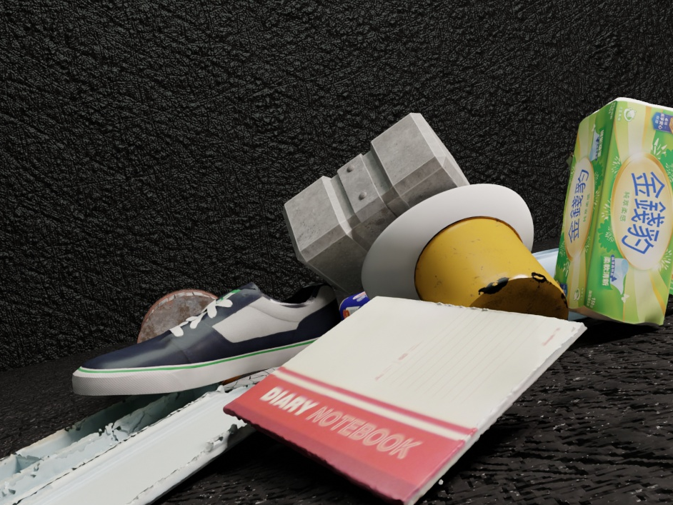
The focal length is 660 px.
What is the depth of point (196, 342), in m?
0.55
